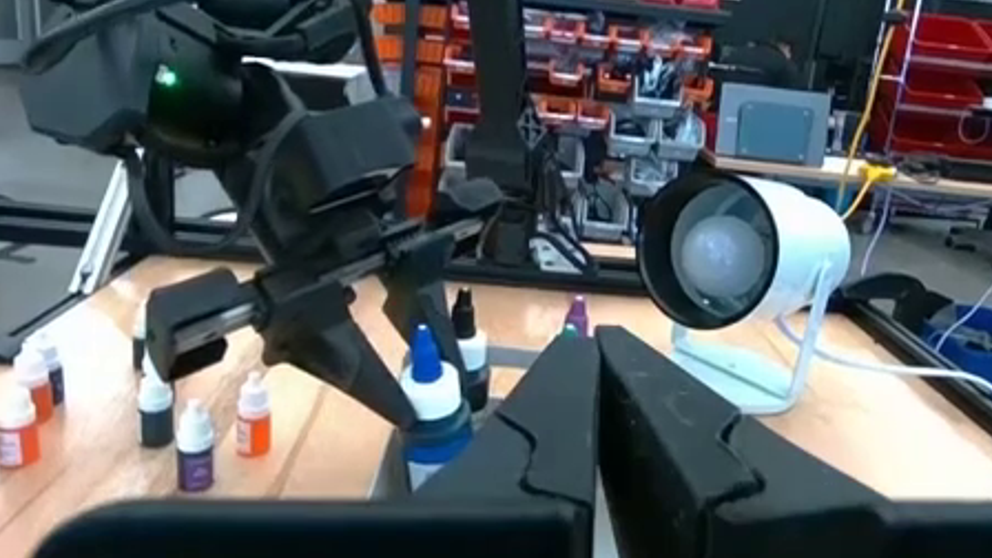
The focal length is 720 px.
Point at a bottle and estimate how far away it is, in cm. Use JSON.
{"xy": [251, 412], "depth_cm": 41.2}
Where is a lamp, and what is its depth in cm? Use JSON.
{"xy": [745, 244], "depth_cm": 50.2}
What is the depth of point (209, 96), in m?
0.32
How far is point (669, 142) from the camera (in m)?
2.24
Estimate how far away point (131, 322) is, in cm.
56.7
